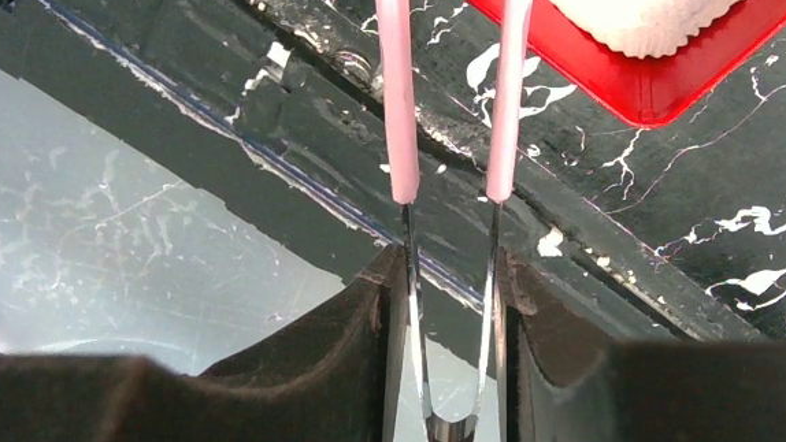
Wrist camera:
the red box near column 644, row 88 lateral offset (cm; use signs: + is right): 7
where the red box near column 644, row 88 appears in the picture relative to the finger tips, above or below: above
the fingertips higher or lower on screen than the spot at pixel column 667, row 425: higher
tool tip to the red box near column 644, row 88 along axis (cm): 8
